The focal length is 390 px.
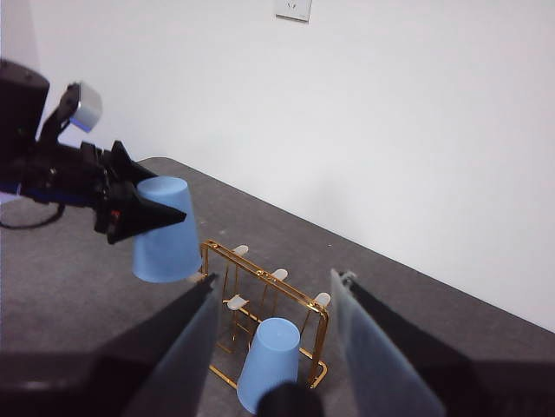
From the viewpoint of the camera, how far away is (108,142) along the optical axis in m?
1.30

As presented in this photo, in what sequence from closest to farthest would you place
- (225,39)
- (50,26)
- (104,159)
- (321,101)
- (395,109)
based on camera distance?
1. (104,159)
2. (395,109)
3. (321,101)
4. (225,39)
5. (50,26)

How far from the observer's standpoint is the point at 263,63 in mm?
905

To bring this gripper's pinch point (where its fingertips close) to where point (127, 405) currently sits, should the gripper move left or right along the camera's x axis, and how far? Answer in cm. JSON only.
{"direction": "left", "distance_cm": 2.6}

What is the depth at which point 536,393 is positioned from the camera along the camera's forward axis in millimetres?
54

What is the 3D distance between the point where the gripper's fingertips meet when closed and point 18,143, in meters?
0.30

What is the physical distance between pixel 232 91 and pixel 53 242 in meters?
0.53

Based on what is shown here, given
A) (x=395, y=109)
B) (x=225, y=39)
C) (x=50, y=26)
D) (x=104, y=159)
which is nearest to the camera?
(x=104, y=159)

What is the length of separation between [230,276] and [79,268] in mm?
284

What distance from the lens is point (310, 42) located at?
2.718 feet

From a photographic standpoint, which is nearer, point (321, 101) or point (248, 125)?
point (321, 101)

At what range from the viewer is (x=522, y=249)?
0.76m

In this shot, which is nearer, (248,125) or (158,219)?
(158,219)

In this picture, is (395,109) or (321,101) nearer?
(395,109)

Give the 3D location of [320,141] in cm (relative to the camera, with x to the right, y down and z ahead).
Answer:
(8.4, -15.3, 90.6)

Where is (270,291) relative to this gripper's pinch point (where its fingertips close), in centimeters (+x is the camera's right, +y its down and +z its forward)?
(-2.8, 13.9, 63.2)

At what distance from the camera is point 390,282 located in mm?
846

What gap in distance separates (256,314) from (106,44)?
91.0cm

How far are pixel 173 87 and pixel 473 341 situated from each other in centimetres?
93.8

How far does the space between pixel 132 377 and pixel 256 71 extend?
3.036 ft

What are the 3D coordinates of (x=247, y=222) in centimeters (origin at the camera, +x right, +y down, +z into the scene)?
(-9.1, 3.9, 96.3)

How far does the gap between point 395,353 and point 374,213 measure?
33.08 inches

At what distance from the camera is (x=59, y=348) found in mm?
594

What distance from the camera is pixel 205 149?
43.38 inches

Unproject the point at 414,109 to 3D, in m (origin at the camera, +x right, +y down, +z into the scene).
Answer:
(0.255, -0.192, 0.772)

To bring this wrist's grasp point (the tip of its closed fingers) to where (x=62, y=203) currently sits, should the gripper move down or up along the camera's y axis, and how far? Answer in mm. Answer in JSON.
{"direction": "up", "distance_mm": 29}

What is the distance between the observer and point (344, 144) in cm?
87.8
